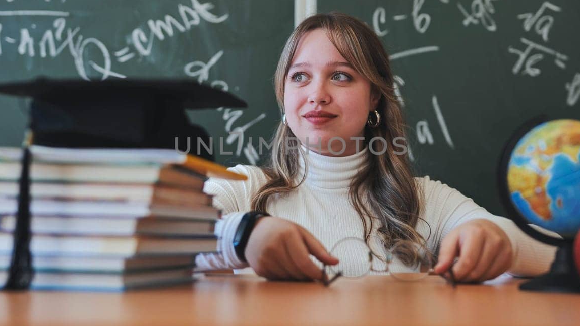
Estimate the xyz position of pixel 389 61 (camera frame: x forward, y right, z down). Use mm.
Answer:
(2094, 311, -317)

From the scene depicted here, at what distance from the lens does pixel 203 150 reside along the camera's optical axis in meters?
0.95

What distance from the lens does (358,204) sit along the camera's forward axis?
1917 millimetres

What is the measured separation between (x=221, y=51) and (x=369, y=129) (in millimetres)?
605

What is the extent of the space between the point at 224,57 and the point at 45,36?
61 cm

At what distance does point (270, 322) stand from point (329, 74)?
147 centimetres

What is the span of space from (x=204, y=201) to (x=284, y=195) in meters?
1.04

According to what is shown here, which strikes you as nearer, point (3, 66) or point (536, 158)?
point (536, 158)

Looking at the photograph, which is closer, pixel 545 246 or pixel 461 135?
pixel 545 246

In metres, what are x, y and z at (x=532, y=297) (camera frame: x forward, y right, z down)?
(0.73, 0.26, 0.14)

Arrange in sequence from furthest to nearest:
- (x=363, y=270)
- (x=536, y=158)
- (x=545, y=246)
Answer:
(x=363, y=270), (x=545, y=246), (x=536, y=158)

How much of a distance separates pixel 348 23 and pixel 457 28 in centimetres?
55

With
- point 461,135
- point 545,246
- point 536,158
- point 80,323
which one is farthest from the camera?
point 461,135

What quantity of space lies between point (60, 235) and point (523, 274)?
83 centimetres

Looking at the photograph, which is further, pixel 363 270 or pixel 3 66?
pixel 3 66

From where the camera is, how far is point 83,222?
71 centimetres

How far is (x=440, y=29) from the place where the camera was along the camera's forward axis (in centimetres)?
229

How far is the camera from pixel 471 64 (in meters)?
2.28

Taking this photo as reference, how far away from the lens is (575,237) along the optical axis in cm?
79

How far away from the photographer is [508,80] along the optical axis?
7.49 feet

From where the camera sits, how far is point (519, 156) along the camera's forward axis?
0.86 meters

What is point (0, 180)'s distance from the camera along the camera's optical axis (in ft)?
2.40

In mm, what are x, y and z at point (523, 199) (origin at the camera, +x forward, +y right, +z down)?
(849, 294, 46)
